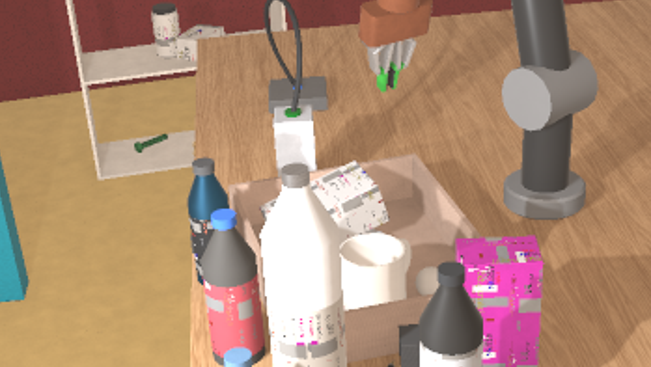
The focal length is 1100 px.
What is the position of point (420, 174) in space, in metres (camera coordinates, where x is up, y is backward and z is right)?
(0.013, -1.714, 0.146)

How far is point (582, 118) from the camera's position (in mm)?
2013

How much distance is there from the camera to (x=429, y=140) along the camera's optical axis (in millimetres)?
1967

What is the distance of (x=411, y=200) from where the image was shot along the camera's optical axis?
176.6 cm

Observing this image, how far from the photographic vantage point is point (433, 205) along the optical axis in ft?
5.494

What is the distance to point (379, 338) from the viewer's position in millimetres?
1388

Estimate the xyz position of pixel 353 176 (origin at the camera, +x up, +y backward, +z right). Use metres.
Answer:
(0.010, -1.631, 0.041)

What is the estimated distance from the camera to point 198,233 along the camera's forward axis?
153.5cm

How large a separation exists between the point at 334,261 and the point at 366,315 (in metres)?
0.175

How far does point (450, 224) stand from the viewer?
160.9 cm

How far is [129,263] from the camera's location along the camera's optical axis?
2926mm

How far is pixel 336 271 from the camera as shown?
1.225 meters

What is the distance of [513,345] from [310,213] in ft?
1.094

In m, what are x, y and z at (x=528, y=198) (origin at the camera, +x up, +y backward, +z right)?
(-0.024, -1.684, 0.307)
